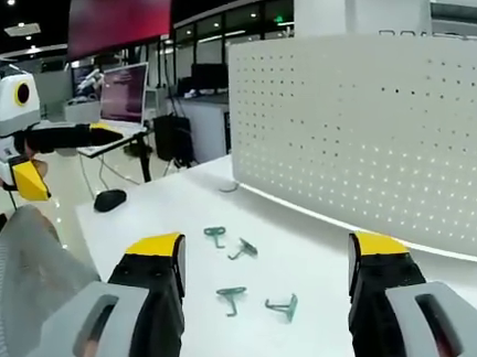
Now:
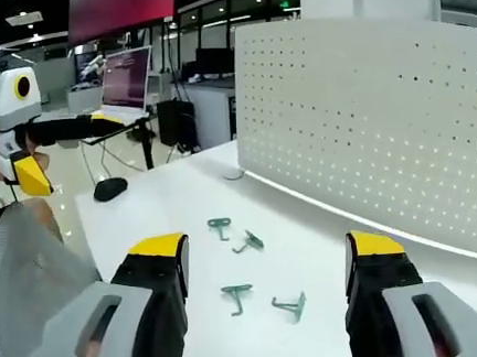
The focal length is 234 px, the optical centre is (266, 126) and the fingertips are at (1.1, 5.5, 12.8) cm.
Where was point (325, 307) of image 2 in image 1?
[317, 310]
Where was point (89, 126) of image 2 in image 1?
[88, 135]
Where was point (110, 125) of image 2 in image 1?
[109, 134]
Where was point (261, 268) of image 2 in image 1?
[255, 273]
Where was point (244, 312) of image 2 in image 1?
[238, 313]
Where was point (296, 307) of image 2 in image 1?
[288, 308]
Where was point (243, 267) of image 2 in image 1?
[238, 272]
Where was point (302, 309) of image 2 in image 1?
[294, 310]
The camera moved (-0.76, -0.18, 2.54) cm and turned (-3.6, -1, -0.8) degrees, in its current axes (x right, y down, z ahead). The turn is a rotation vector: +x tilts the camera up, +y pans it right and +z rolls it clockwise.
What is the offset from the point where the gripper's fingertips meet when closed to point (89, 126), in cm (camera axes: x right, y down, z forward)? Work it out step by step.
Match in image 1: (88, 135)
Lens distortion: too large to triangulate
Depth by eye ≈ 22.5 cm
Right of the camera ≈ -21.4 cm
Down from the camera ≈ -0.1 cm
From the fingertips = (right, down, depth) - fingertips = (-21.4, -0.1, 22.5) - (1.1, 5.5, 12.8) = (-22.5, -5.6, 9.7) cm
Between the fingers? no
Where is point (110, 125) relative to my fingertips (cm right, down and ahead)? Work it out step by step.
Match in image 1: (109, 134)
Lens distortion: too large to triangulate
Depth by eye ≈ 24.0 cm
Right of the camera ≈ -19.0 cm
Down from the camera ≈ -0.2 cm
From the fingertips = (right, down, depth) - fingertips = (-19.0, -0.2, 24.0) - (1.1, 5.5, 12.8) = (-20.1, -5.7, 11.2) cm
Between the fingers? no
